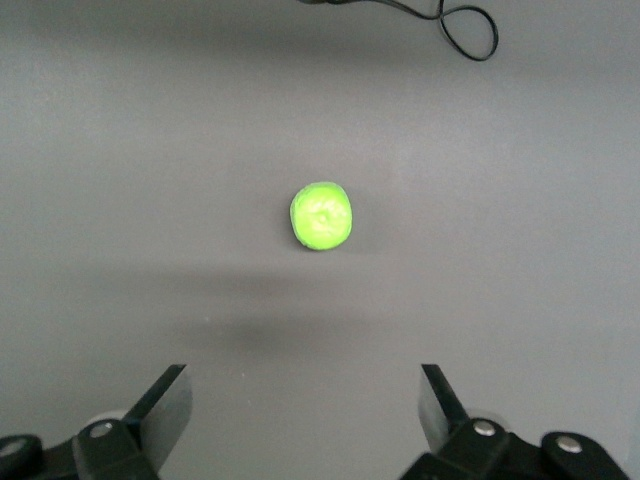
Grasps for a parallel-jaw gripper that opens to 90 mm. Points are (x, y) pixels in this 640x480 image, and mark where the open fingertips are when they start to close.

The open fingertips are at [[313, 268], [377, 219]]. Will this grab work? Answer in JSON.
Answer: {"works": false, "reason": "slips"}

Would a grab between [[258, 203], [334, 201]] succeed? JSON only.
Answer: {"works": false, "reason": "finger_hits_object"}

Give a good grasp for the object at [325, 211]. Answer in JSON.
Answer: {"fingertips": [[283, 216], [359, 215]]}

